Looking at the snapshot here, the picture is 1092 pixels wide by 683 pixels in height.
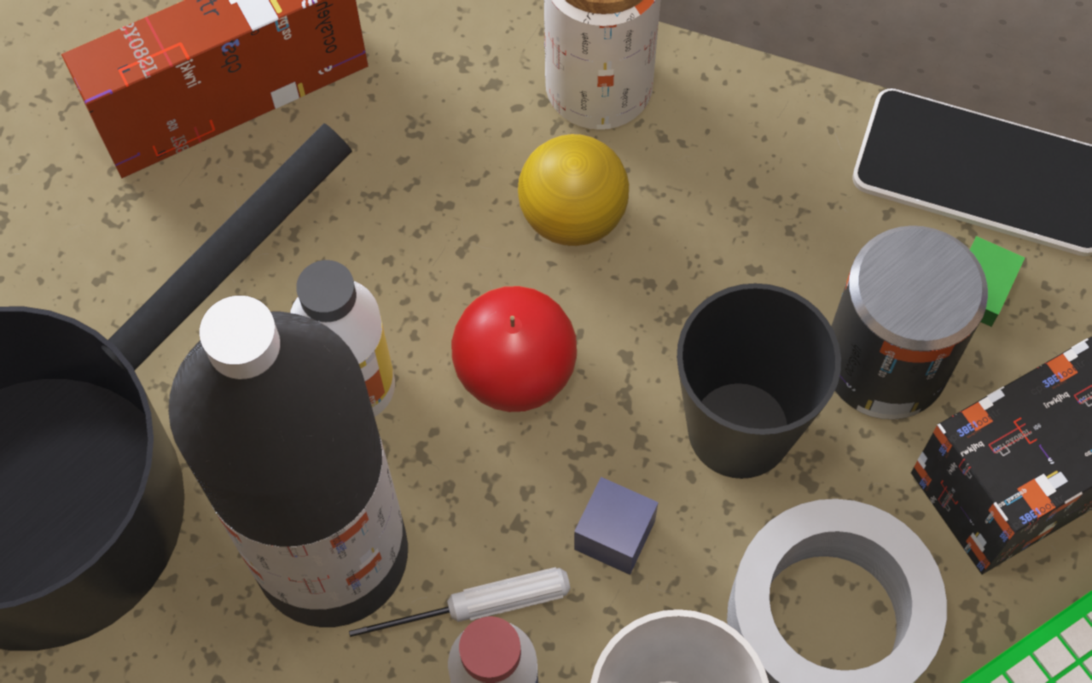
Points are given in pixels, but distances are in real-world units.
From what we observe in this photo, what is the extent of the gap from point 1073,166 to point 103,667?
64.8cm

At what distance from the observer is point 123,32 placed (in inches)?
40.29

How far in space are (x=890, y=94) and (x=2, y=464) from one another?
58.4 centimetres

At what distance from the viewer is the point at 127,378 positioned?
3.171 feet

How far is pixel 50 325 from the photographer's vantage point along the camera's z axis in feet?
3.143

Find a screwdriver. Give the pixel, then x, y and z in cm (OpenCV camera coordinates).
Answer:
(491,598), at (-3.0, 14.2, 96.1)

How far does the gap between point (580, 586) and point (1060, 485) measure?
0.266 meters

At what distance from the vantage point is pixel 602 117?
3.535ft

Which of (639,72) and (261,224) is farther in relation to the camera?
(639,72)

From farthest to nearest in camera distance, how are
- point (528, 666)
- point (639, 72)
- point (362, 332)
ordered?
1. point (639, 72)
2. point (362, 332)
3. point (528, 666)

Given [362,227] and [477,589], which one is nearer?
[477,589]

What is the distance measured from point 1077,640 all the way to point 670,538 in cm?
22.8

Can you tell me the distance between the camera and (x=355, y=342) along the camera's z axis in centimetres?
93.0

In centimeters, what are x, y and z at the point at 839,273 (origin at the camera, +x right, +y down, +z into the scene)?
(17.8, -4.1, 105.6)

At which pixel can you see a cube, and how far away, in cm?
(615, 525), 95.8 cm

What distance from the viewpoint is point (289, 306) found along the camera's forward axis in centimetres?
105.0

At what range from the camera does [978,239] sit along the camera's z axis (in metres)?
1.044

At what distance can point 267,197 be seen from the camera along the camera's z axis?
37.36 inches

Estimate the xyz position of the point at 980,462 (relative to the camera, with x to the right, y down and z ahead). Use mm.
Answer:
(230, 64, 922)
